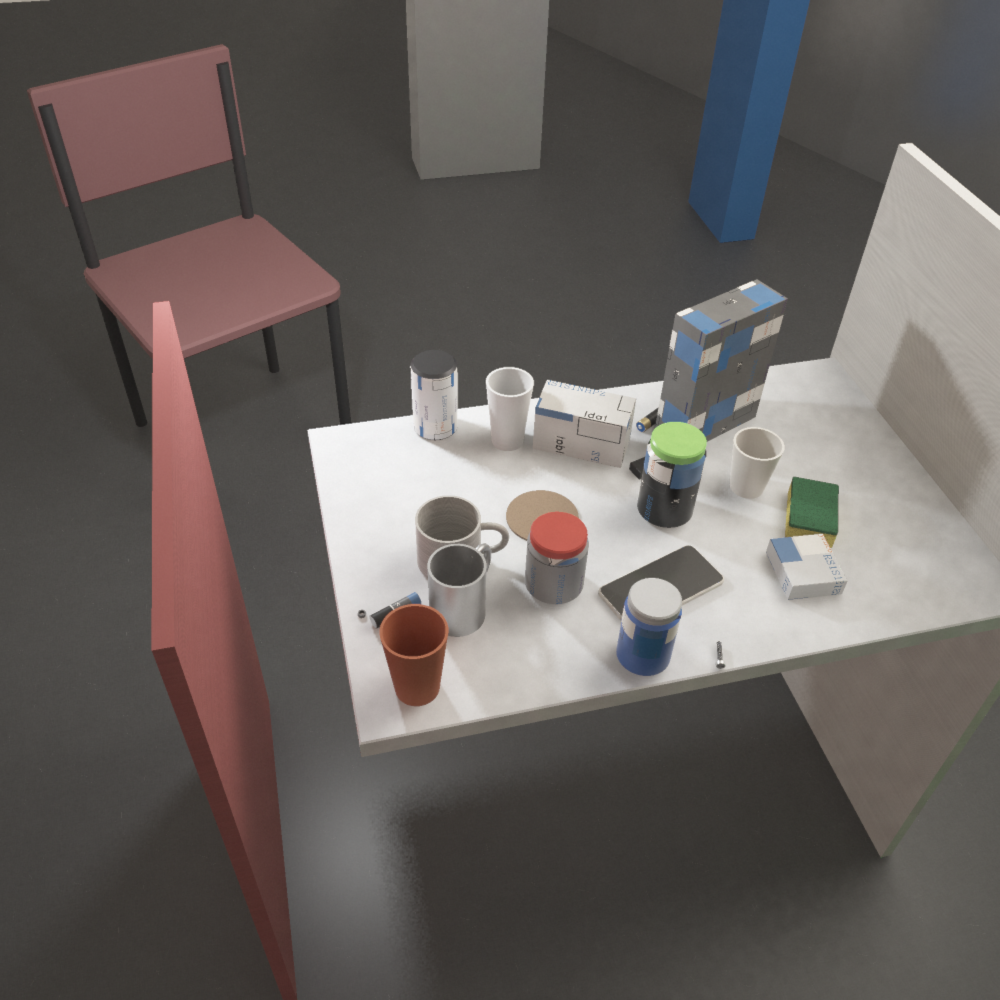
Depth estimate for the mug at <451, 526>, please. [m]
I'd estimate 1.30 m.
Is the cup at <413, 640> farther from the camera than the sponge at <812, 509>, or is it the other way around?
The sponge is further.
Between point <800, 106> and point <677, 571>, which is further from where the shot was taken?
It's point <800, 106>.
Between point <595, 372> and point <483, 508>, which is nearer the lens?
That's point <483, 508>.
How far is point <2, 72> from me, looking through this camera in m?
Looks like 4.04 m.
